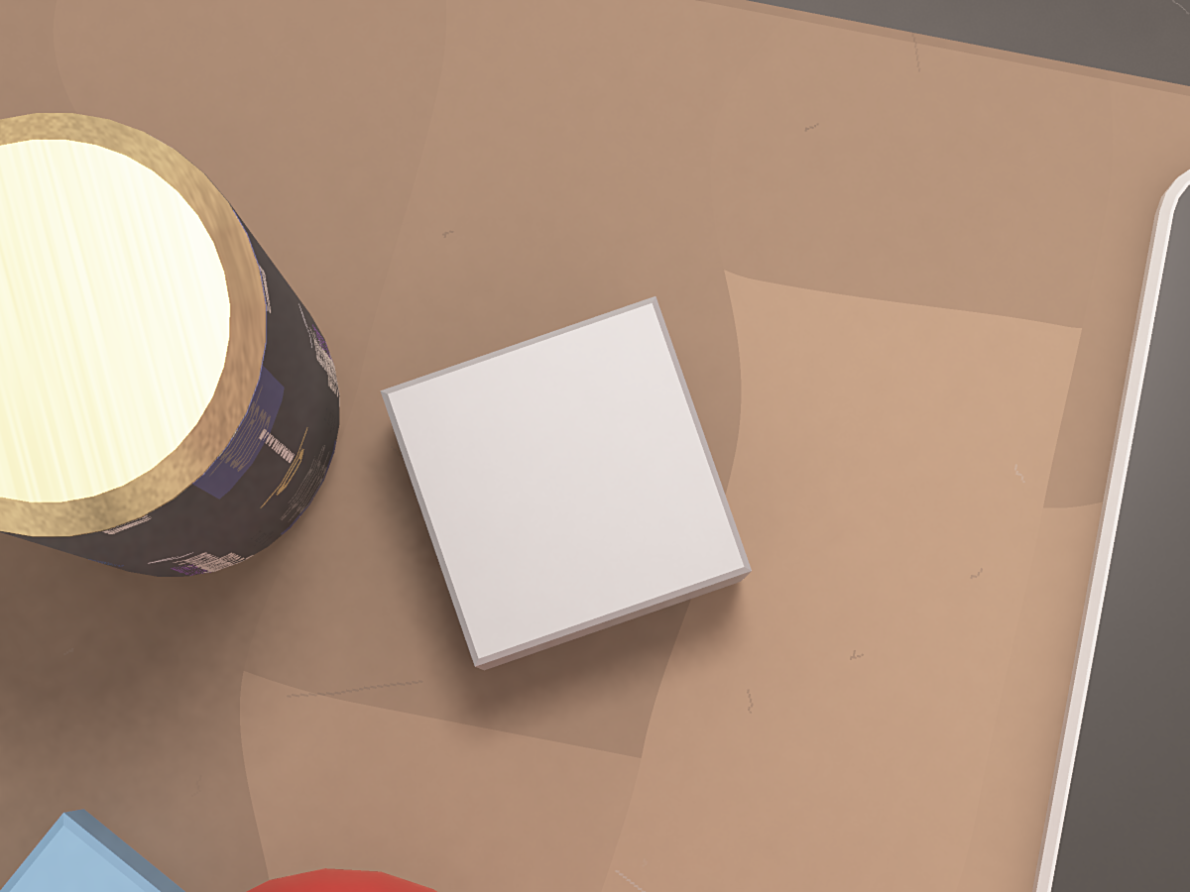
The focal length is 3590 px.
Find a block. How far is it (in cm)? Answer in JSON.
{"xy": [566, 484], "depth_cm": 53.0}
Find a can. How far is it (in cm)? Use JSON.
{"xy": [147, 358], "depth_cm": 44.0}
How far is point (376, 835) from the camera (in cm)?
56.9
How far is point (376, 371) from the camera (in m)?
0.57
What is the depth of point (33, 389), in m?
0.44
